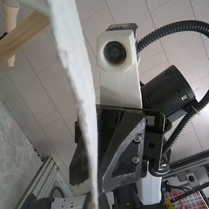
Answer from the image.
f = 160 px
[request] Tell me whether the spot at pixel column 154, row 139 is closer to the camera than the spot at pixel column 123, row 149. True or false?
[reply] false
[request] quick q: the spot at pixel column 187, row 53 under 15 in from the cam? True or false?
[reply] false
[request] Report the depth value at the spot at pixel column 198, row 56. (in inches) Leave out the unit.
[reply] 24.5
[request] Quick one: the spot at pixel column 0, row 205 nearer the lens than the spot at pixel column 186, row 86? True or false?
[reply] false
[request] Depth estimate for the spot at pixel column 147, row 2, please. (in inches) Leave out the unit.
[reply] 22.7
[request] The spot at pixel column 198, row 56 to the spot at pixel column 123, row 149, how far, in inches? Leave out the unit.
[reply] 24.5
